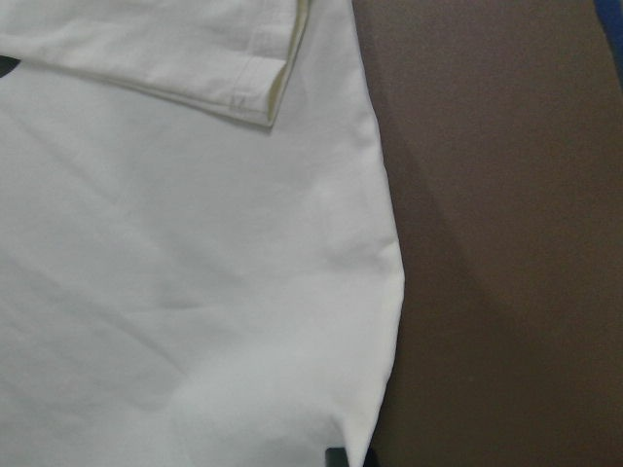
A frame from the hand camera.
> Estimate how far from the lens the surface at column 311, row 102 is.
From the lens, the surface at column 311, row 102 is about 21.6 cm away.
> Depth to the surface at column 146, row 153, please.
The depth of the surface at column 146, row 153 is 23.1 cm.
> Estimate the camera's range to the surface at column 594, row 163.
The surface at column 594, row 163 is at a depth of 19.6 cm.
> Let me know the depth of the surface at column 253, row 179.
The distance from the camera to the surface at column 253, row 179 is 22.4 cm.
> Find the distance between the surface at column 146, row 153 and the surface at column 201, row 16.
The distance of the surface at column 146, row 153 from the surface at column 201, row 16 is about 7.4 cm.
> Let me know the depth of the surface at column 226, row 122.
The surface at column 226, row 122 sits 22.6 cm from the camera.
